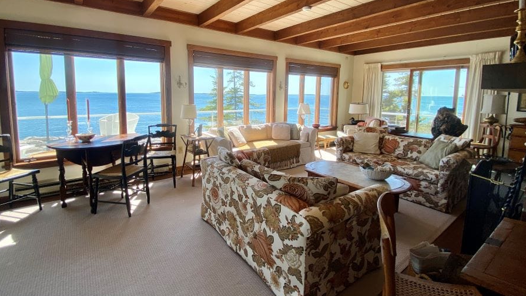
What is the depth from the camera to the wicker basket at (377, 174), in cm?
275.4
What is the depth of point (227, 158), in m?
2.40
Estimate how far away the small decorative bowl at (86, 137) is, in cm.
306.4
